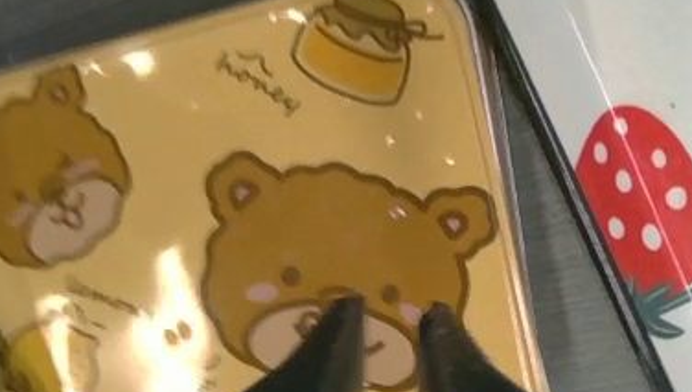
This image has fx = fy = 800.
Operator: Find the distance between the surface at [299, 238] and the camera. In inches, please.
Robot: 8.9 inches
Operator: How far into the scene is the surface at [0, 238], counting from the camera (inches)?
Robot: 9.7 inches
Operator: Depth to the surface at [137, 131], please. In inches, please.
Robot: 9.1 inches
